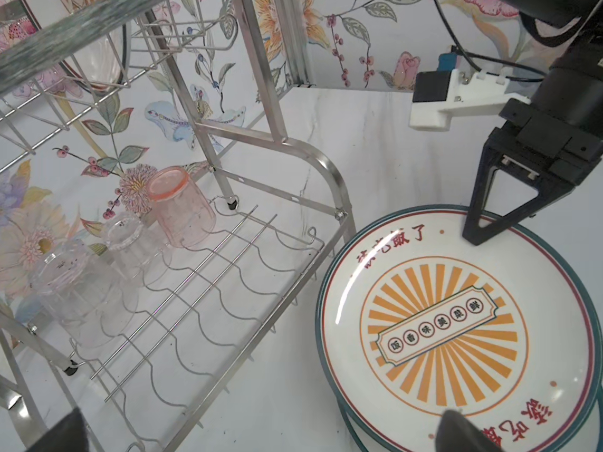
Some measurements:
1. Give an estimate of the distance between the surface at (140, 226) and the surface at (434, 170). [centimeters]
Just about 40.5 centimeters.
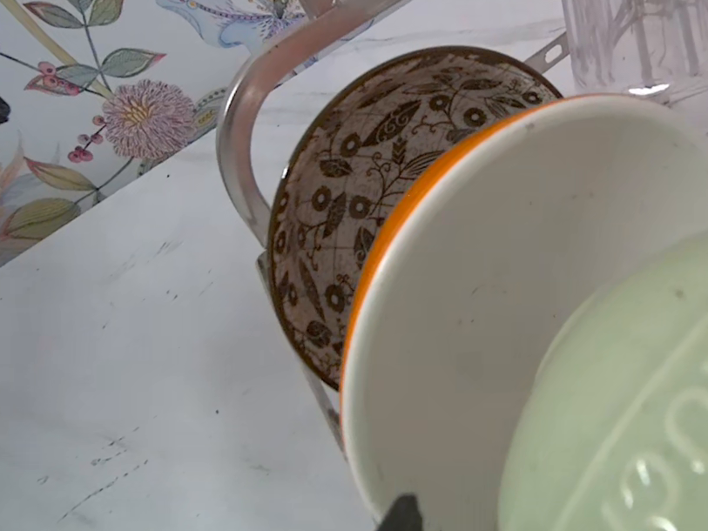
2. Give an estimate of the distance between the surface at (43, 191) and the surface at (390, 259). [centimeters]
Just about 69.2 centimeters.
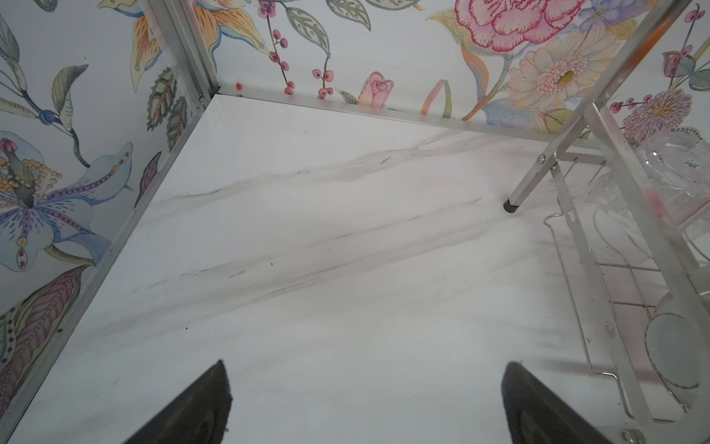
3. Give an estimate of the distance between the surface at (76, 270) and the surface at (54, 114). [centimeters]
Just about 15.2 centimeters.
